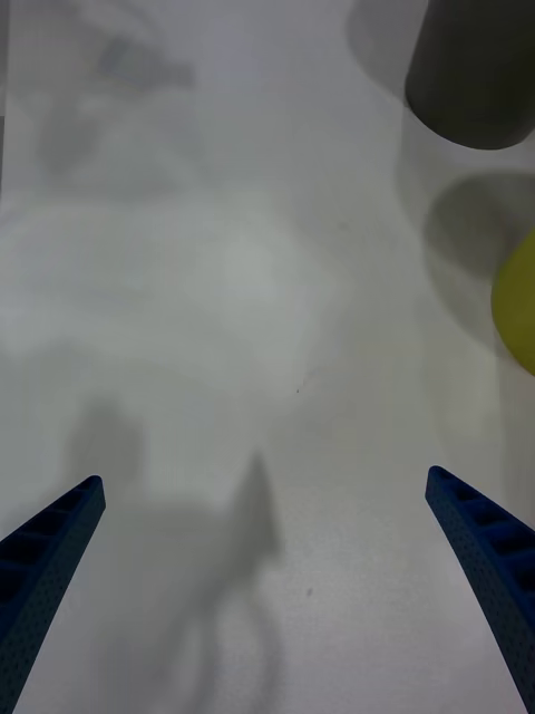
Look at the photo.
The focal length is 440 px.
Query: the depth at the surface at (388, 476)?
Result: 329 millimeters
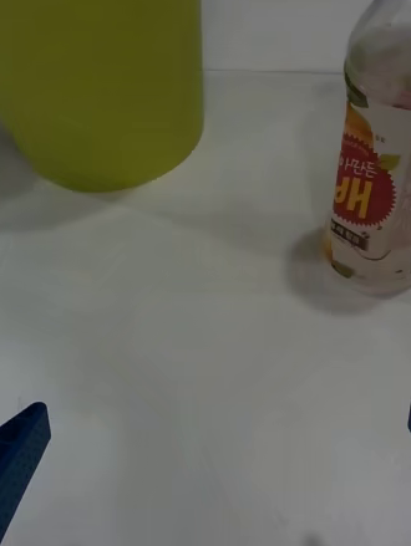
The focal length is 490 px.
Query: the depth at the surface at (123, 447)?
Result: 262 millimeters
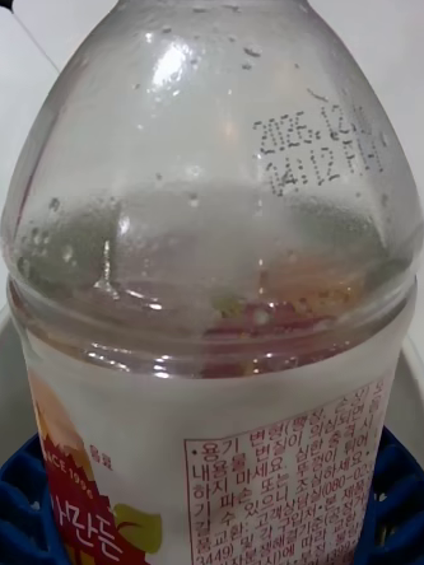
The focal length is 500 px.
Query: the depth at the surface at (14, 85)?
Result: 601 millimeters
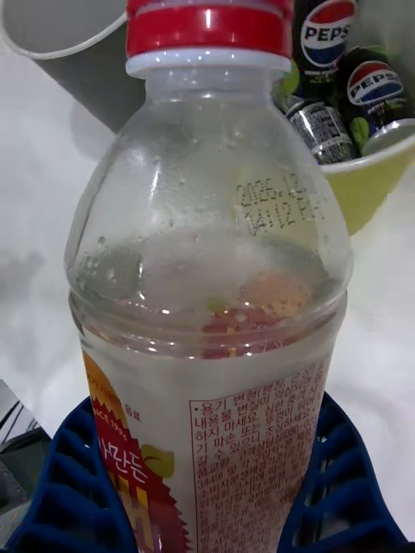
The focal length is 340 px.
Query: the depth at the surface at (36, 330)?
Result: 515 millimeters
